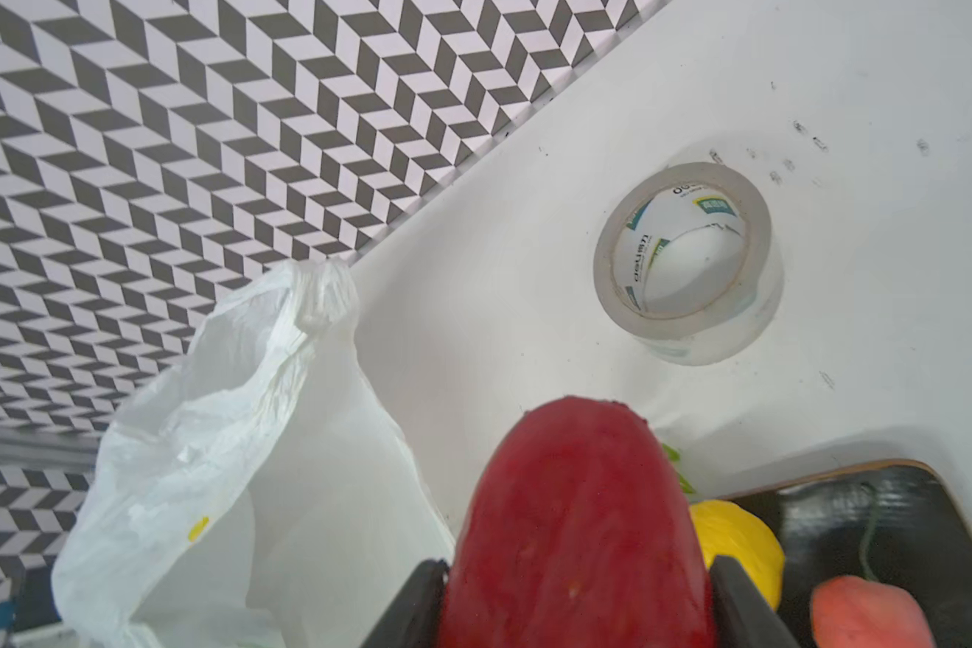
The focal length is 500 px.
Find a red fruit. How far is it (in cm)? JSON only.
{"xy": [576, 633], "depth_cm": 6.9}
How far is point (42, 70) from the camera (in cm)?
35.1
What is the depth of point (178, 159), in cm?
42.8
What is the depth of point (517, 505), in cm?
8.2
